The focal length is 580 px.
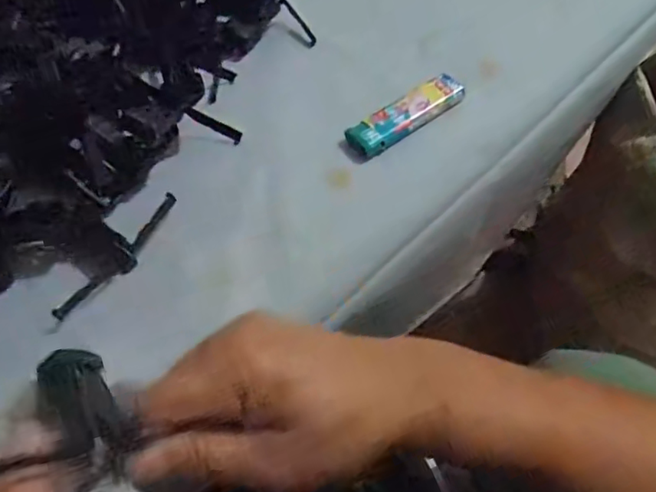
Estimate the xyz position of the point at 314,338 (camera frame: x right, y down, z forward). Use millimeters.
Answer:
(-5, 38, 237)

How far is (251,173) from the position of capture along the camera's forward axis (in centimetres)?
34.5

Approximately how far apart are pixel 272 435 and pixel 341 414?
2.7 cm

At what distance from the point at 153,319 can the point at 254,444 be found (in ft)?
0.339

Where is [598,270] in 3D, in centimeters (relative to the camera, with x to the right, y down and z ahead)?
(22.7, 2.1, 47.4)

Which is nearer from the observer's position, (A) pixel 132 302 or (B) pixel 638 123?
(A) pixel 132 302

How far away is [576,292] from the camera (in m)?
0.504

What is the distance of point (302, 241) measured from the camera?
0.321 m

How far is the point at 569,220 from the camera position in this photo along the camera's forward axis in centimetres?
49.2

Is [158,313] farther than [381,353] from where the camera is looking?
Yes

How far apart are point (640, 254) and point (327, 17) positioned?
29.2 centimetres

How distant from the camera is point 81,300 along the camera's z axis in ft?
0.988

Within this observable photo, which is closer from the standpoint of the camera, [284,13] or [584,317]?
[284,13]

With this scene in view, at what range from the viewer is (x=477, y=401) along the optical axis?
0.244 meters

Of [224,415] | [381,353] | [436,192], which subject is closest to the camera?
[224,415]

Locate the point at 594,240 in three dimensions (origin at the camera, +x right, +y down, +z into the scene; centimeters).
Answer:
(22.2, -0.5, 46.9)

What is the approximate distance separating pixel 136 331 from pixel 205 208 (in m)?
0.083

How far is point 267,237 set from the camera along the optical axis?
0.321m

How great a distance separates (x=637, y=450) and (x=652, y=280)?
223 millimetres

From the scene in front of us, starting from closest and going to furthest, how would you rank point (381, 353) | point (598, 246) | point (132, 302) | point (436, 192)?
point (381, 353) → point (132, 302) → point (436, 192) → point (598, 246)

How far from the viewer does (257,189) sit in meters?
0.339

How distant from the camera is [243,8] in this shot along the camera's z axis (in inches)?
15.78
